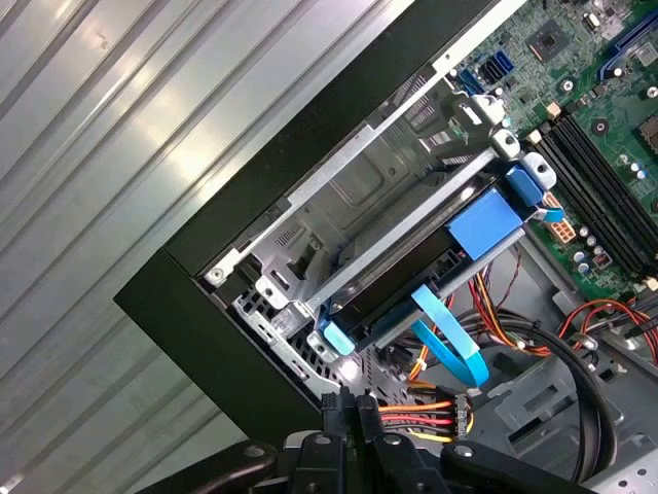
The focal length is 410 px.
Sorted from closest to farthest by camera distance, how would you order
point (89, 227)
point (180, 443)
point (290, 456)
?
point (290, 456), point (89, 227), point (180, 443)

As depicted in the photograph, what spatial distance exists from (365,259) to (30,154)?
1.080ft

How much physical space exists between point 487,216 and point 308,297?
0.290 feet

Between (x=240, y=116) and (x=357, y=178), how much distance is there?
10.7 cm

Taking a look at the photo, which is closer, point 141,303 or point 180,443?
point 141,303

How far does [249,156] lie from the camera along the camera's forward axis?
335 millimetres

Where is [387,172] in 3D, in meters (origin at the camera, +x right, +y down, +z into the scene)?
(0.046, -0.064, 0.324)

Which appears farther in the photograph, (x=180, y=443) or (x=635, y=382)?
(x=180, y=443)

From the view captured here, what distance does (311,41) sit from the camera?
0.312 m

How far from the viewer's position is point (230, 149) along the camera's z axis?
0.334m

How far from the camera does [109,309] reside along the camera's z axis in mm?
371

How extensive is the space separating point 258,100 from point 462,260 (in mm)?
220

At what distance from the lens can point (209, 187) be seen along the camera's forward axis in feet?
1.123

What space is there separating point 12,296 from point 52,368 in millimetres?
77

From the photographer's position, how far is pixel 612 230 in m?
0.299

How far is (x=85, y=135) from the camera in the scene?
0.340m

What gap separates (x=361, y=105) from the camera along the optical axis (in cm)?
15.4

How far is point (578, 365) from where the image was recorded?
261mm

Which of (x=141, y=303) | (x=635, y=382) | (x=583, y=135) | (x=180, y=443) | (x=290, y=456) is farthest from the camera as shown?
(x=180, y=443)

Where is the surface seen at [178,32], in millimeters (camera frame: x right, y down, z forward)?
(-119, -174, 318)

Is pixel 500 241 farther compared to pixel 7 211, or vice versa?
pixel 7 211

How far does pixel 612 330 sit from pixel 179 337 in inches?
12.10

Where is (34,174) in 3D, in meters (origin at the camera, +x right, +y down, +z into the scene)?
(-0.256, -0.068, 0.350)
